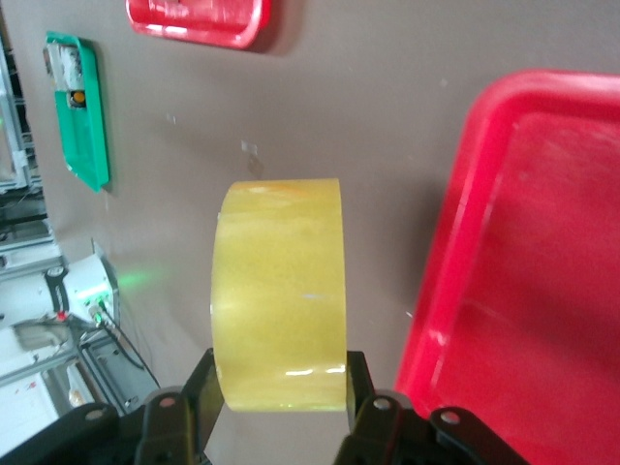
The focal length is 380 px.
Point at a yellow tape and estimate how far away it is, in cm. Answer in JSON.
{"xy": [278, 317], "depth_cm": 12.6}
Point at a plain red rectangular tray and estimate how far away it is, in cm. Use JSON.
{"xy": [513, 343], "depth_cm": 28.8}
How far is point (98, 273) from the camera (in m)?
1.05
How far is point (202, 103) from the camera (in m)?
0.52
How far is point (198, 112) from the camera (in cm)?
53.5
